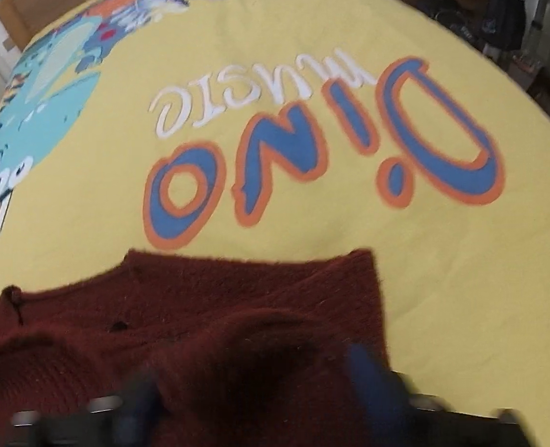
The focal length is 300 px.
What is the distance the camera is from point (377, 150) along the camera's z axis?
0.24 meters

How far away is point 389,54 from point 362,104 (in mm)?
150

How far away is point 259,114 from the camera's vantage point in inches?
11.39

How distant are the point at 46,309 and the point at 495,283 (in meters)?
0.38

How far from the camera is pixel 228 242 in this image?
22.0 centimetres

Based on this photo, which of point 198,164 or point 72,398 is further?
point 198,164

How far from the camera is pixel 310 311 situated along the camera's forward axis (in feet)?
0.52

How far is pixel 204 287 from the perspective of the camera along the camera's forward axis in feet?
0.62

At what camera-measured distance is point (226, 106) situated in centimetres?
31.0

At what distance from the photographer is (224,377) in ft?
0.42

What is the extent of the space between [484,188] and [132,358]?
30.7 centimetres

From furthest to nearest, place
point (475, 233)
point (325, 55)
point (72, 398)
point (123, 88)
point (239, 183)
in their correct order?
point (123, 88)
point (325, 55)
point (239, 183)
point (475, 233)
point (72, 398)

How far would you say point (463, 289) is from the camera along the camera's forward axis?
0.17 meters

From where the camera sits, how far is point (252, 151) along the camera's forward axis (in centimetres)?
26.2

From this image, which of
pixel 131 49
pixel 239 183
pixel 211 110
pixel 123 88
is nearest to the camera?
pixel 239 183

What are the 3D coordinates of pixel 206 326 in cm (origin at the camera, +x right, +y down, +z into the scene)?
(-4.2, 6.2, 17.1)

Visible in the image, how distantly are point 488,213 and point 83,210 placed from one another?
0.39 metres

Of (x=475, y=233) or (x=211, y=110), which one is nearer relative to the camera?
(x=475, y=233)

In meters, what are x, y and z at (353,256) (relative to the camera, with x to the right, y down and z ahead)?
(0.052, 0.021, 0.190)

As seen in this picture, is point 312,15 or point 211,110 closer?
point 211,110

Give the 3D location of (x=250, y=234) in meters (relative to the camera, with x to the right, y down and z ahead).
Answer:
(-0.019, 0.008, 0.220)

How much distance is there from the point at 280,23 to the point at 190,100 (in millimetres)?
262

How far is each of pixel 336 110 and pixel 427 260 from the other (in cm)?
17.3
